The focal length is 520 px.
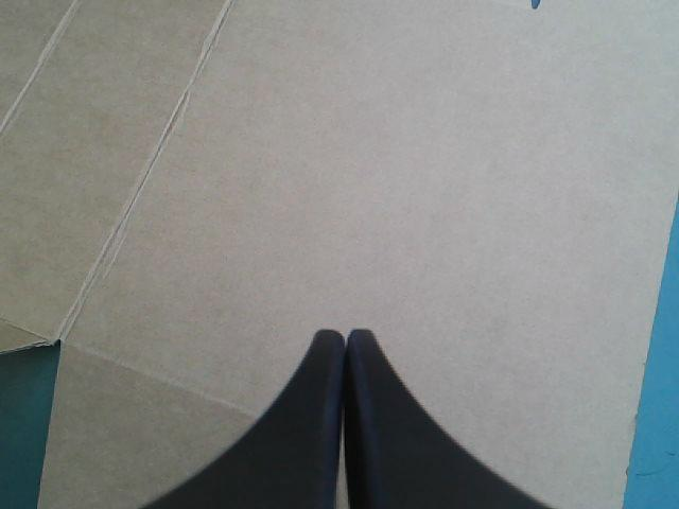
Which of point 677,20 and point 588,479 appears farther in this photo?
point 677,20

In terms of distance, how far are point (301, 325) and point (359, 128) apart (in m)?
0.12

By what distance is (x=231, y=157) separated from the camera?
0.989 feet

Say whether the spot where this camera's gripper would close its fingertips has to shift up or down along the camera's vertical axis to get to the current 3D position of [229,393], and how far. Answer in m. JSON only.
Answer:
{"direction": "down", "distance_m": 0.050}

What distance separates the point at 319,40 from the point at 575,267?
197mm

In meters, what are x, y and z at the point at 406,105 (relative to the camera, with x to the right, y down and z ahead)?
(0.040, -0.073, 0.306)

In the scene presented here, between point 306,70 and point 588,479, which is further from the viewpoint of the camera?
point 306,70

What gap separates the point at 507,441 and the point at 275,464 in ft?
0.70

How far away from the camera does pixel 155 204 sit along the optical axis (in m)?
0.29

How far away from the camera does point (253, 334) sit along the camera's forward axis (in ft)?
0.89

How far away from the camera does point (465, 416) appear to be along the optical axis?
0.833ft

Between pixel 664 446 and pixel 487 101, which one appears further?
pixel 487 101

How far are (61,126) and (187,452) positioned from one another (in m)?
0.20

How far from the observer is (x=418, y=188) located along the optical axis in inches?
11.43

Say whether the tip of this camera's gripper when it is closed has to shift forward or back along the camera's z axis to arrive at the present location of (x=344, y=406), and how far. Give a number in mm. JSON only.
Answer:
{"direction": "back", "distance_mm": 22}

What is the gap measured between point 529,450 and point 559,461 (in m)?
0.01

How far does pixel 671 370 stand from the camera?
0.838 ft

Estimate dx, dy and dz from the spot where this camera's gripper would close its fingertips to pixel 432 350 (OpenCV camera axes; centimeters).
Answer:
(4.6, 2.8, 14.1)

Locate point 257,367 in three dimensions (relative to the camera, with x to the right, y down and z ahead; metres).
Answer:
(-0.041, 0.070, 0.265)

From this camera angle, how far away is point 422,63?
0.31 metres

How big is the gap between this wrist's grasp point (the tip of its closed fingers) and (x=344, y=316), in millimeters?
149

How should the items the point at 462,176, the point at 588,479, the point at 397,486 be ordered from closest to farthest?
the point at 397,486
the point at 588,479
the point at 462,176

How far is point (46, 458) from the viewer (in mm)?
257

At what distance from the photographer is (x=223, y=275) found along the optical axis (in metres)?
0.28

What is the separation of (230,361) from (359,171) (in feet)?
0.40

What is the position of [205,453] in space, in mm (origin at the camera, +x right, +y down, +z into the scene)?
(-64, 108, 254)

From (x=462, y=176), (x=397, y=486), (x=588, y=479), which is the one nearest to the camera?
(x=397, y=486)
